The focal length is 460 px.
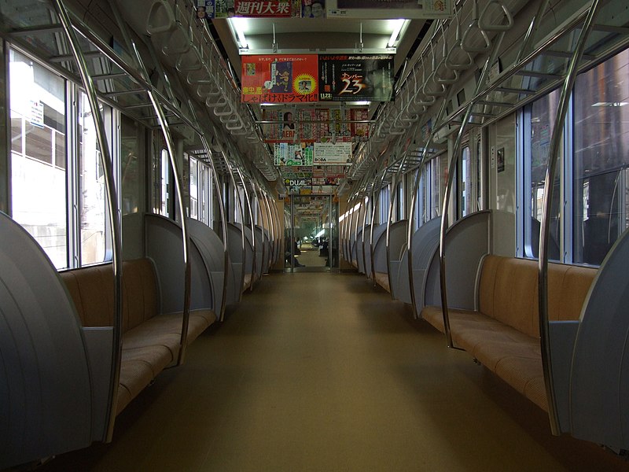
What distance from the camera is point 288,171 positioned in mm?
13609

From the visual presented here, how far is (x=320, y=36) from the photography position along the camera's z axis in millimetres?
6250

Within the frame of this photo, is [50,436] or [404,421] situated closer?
[50,436]

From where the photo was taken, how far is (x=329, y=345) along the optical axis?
4.56m

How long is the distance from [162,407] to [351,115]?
20.0 ft

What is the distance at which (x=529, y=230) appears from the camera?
14.4ft

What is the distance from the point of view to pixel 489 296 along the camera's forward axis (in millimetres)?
4238

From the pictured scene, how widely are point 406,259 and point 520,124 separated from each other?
5.81ft

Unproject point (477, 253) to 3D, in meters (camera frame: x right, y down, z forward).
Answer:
(1.63, 0.18, 4.57)

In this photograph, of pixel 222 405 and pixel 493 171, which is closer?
pixel 222 405

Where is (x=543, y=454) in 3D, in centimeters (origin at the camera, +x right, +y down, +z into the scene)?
(114, 108, 227)

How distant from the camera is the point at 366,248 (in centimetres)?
970

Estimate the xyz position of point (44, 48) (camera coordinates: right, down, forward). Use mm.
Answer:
(-1706, -1184, 2896)

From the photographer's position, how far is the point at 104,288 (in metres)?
3.22

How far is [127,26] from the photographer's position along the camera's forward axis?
374 cm

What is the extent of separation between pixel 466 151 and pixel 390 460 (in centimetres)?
462

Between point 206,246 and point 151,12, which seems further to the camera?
point 206,246

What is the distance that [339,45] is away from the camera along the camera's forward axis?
20.8ft

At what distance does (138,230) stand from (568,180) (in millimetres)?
3737

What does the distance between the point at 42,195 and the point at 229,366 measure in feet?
6.40

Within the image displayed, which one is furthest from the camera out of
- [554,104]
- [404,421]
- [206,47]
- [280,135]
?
[280,135]

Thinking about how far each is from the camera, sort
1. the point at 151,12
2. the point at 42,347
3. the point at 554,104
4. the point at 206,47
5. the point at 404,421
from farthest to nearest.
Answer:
the point at 206,47
the point at 554,104
the point at 151,12
the point at 404,421
the point at 42,347

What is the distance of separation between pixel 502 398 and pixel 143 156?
406cm
